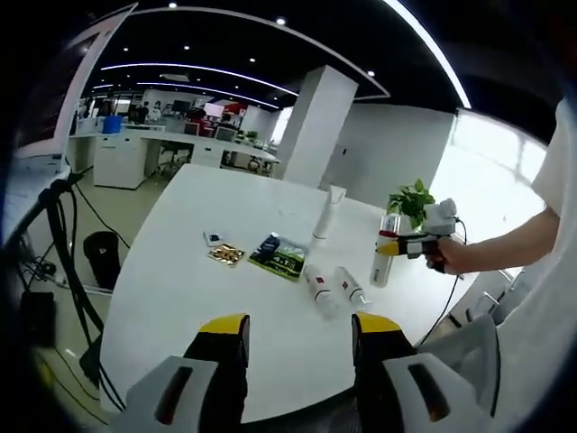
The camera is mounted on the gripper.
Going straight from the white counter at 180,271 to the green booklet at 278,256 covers 0.22 meters.
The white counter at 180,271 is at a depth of 0.29 meters.
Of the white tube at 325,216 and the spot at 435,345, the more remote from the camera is the white tube at 325,216.
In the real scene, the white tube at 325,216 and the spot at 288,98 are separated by 6.07 meters, point to point.
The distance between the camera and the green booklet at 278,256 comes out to 0.44 meters.
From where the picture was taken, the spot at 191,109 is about 4.02 meters away.
